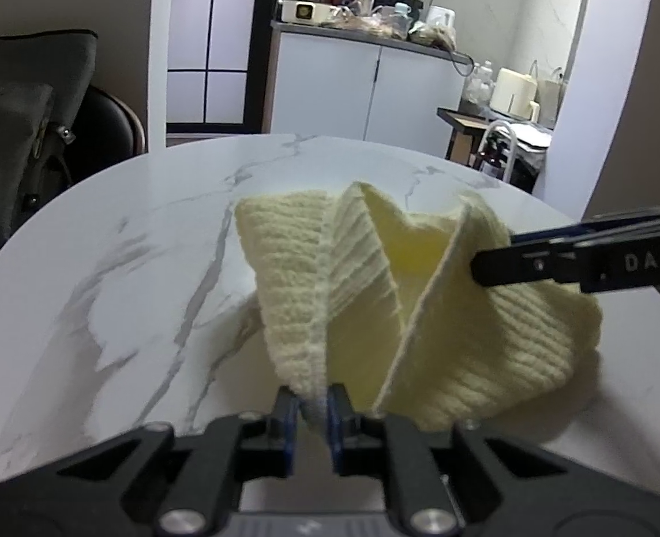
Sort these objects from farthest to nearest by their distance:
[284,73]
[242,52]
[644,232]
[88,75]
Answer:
[242,52] > [284,73] > [88,75] > [644,232]

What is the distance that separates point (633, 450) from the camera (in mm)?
177

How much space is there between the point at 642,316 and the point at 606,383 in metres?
0.130

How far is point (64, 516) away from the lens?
0.048 metres

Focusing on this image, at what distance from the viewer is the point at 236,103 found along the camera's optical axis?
2.395 m

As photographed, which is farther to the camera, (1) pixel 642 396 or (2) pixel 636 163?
(2) pixel 636 163

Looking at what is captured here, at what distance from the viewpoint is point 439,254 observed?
0.659 ft

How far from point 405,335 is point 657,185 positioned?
1417 millimetres

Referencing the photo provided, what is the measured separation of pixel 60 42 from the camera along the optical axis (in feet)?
1.715

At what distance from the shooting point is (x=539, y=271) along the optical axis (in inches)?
6.78

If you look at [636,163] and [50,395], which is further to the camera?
[636,163]

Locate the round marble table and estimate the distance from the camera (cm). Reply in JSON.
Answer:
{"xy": [128, 291], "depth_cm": 21.9}

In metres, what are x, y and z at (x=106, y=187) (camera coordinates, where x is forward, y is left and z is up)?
(0.318, 0.185, 0.070)

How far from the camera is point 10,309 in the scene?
7.37 inches

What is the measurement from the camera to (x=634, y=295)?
1.063 feet

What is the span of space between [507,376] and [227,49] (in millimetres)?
2495

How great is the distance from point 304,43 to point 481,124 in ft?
2.871

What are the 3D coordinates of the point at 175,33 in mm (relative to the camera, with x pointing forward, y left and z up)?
(2056, 858, 1355)
